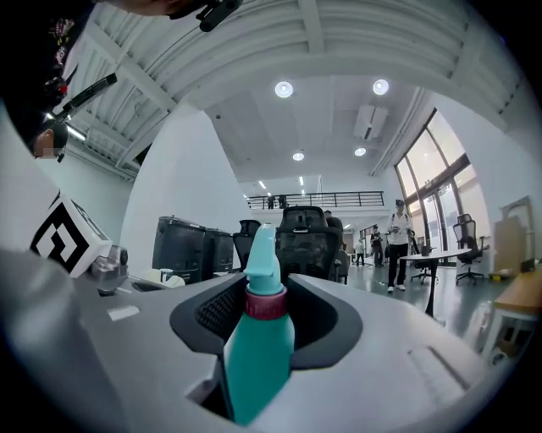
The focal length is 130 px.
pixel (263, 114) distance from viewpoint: 153.9 inches
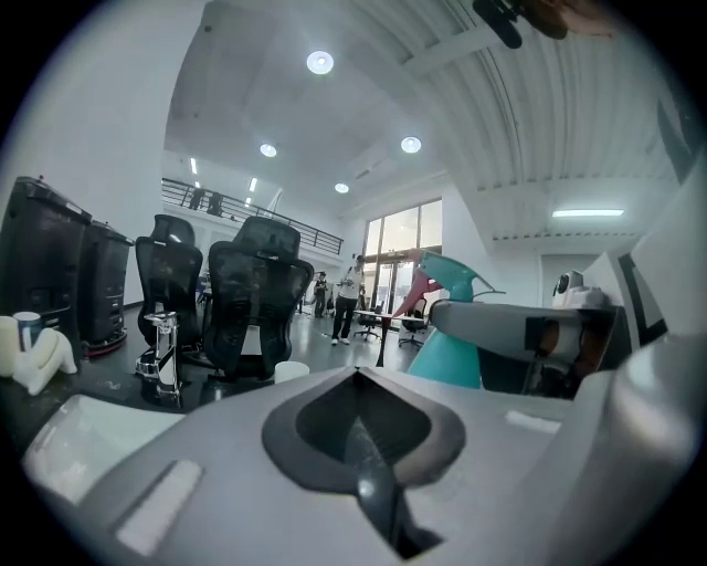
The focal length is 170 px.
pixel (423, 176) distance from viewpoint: 152.7 inches
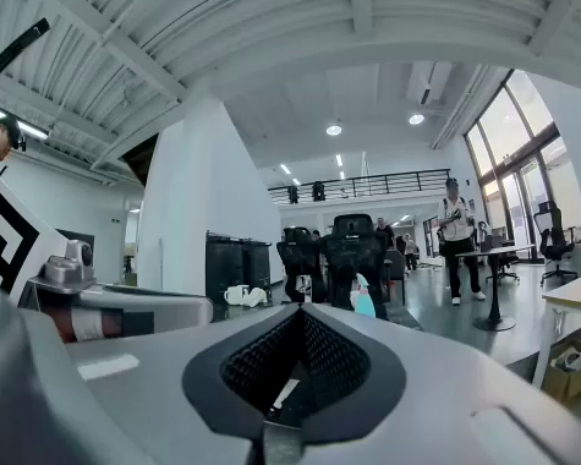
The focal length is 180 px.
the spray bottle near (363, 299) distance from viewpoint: 25.1 inches
